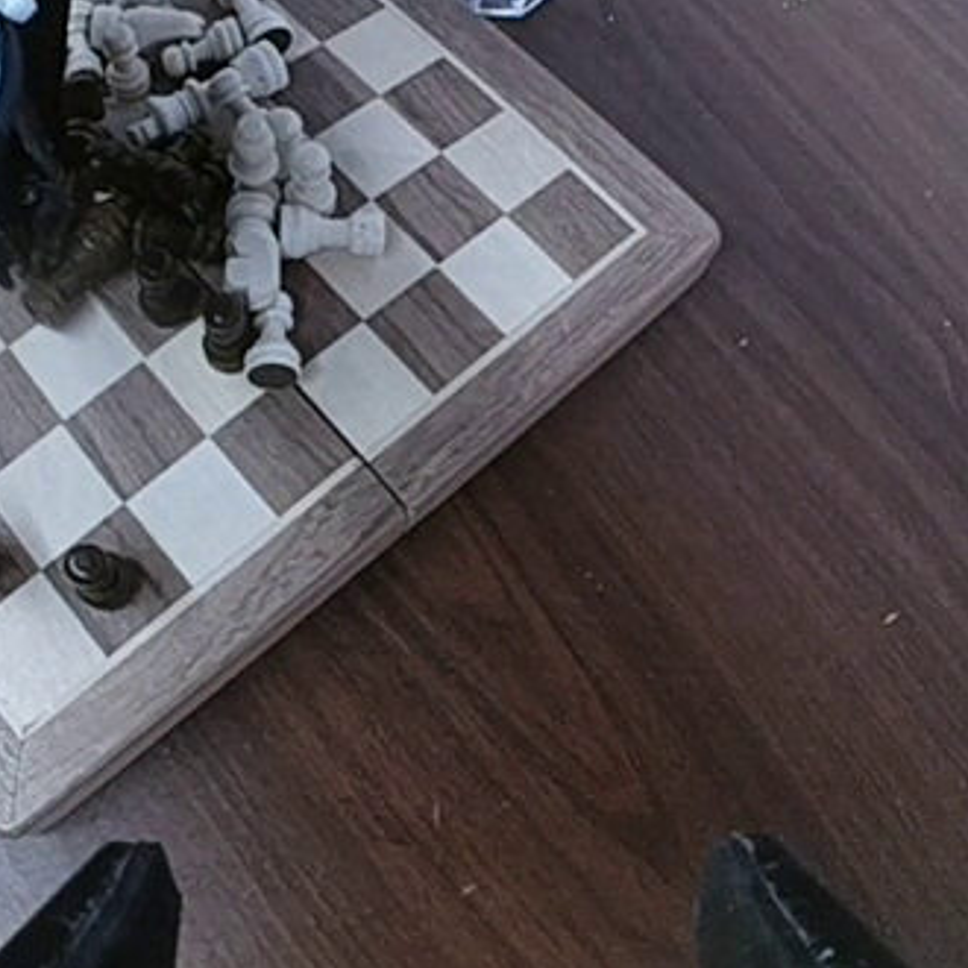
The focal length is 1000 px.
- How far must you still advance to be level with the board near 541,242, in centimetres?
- Roughly 24 cm ahead of the tips.
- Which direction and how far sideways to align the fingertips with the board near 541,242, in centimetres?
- 3 cm to the right.
